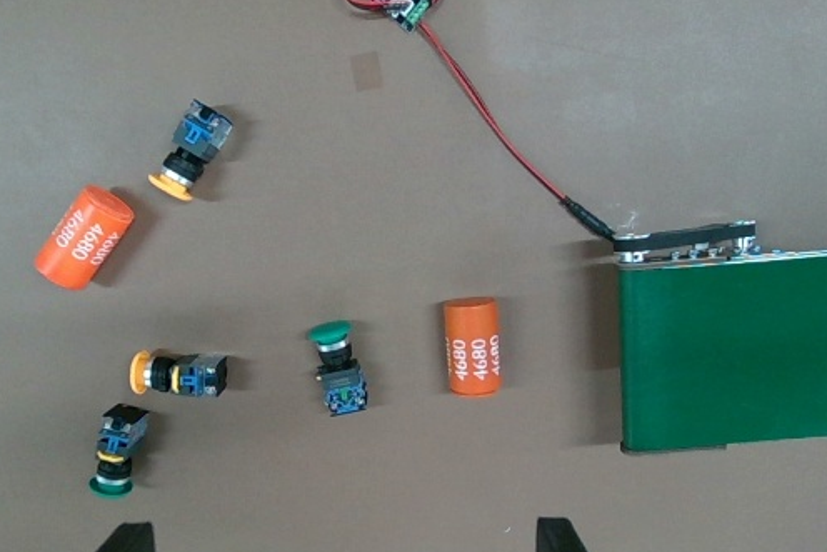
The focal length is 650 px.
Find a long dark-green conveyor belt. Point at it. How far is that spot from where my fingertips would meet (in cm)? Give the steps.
Where the fingertips would meet: pixel (349, 535), depth ≈ 16.4 cm
Long dark-green conveyor belt: pixel (771, 346), depth ≈ 50.5 cm
Ahead = object depth - fingertip depth = 50.5 - 16.4 = 34.1 cm
Right of the fingertips ≈ 31.0 cm
Down from the fingertips ≈ -1.9 cm
Distance = √(ahead² + right² + down²) = √(34.1² + 31.0² + (-1.9)²) = 46.1 cm
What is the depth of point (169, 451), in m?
0.609
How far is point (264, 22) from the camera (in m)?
0.540
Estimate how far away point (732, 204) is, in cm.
55.5
